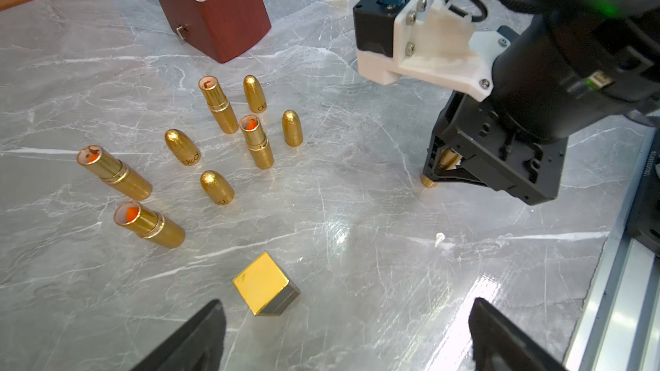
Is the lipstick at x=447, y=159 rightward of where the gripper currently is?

Yep.

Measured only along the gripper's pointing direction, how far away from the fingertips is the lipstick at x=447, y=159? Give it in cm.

12.7

